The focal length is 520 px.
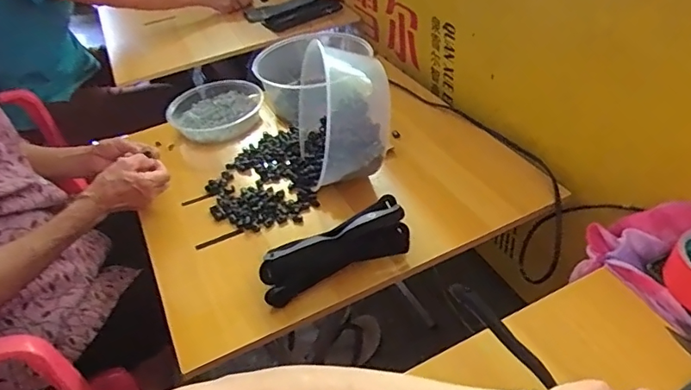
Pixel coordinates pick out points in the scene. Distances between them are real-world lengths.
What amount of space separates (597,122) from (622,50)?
6.02 inches

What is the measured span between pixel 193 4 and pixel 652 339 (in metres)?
1.281

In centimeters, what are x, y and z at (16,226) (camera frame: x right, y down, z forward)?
(-49.3, 4.7, 78.2)

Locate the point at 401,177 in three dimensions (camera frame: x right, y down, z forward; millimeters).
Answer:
(119, -38, 1119)

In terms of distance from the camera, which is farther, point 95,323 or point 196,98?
point 196,98

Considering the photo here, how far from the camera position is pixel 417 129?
111.3 centimetres

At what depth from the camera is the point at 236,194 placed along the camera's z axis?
0.872m

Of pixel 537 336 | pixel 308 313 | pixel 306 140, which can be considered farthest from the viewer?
pixel 306 140

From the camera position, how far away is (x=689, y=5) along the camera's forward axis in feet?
2.962

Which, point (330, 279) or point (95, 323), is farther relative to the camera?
point (95, 323)

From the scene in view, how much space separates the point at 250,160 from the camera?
940 mm

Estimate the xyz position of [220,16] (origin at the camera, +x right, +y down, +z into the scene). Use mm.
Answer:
(-332, -475, 1392)

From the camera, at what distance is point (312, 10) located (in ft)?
4.576

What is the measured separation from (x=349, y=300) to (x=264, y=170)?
1.077ft

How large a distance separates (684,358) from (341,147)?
51.4 cm

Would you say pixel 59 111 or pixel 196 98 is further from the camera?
pixel 59 111

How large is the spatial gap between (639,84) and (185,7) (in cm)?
110.2

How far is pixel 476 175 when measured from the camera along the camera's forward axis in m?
1.085

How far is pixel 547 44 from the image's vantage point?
993mm

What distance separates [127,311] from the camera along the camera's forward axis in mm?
800

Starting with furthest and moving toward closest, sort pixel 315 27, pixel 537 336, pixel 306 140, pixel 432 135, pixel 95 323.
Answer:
1. pixel 315 27
2. pixel 432 135
3. pixel 306 140
4. pixel 95 323
5. pixel 537 336

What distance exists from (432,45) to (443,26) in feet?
0.217

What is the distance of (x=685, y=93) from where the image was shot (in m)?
0.991
